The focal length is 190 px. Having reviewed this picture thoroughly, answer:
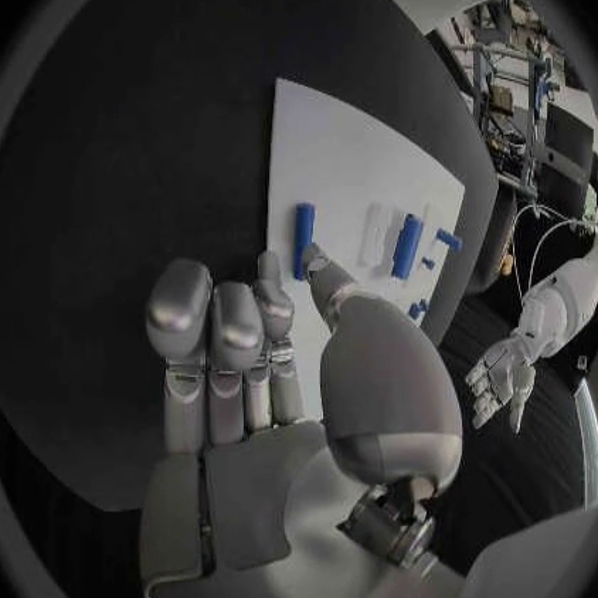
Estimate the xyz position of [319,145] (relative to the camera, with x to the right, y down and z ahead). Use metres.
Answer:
(0.015, -0.096, 0.131)

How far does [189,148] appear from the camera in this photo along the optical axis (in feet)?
0.32

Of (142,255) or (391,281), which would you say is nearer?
(142,255)

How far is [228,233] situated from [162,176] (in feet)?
0.19

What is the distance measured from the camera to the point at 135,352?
127mm

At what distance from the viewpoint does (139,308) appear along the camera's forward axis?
0.387ft

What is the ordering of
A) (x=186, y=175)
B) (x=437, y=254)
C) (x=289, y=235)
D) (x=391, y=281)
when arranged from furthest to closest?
(x=437, y=254) > (x=391, y=281) > (x=289, y=235) > (x=186, y=175)

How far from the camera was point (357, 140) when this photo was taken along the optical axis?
0.466ft

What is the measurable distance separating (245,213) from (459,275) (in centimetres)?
63.7

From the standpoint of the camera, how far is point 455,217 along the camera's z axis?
0.29 m

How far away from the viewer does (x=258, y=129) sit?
0.364ft

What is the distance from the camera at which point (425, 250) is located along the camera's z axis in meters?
0.27

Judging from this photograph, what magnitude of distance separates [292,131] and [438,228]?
0.897 ft

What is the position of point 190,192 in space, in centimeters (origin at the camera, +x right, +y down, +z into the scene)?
(-7.2, -5.8, 10.8)

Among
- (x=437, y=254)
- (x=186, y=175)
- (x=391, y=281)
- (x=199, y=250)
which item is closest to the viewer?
(x=186, y=175)

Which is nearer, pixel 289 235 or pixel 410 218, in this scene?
pixel 289 235

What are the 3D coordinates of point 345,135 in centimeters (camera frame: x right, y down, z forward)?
(3.8, -11.0, 13.5)

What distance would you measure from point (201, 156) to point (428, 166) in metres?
0.26

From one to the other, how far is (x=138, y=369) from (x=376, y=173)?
0.27 m

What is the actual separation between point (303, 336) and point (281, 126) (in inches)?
6.38

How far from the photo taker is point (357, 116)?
132mm

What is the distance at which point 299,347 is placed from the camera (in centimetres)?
21.2

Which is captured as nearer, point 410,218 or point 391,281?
point 410,218
